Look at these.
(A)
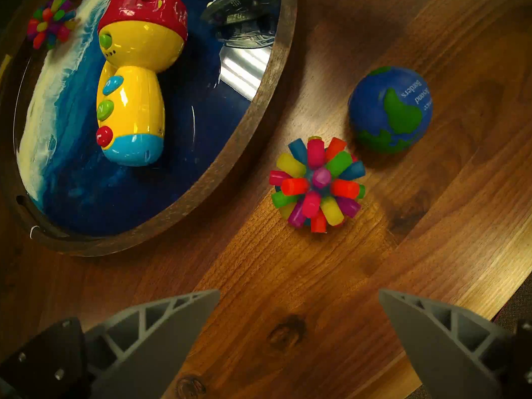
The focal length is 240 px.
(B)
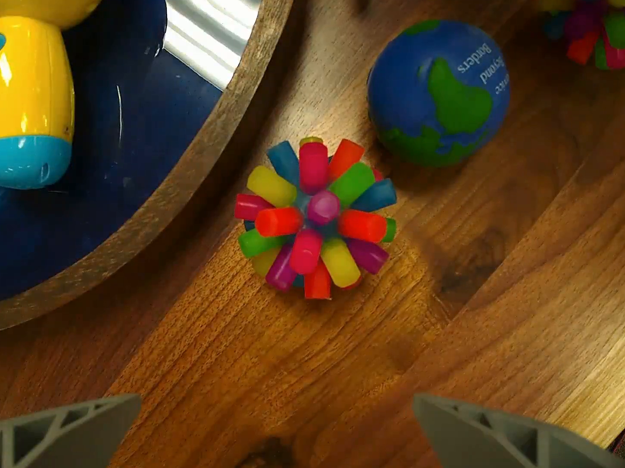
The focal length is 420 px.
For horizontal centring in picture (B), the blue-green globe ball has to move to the left.
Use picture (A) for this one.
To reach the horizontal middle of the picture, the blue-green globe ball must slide left.
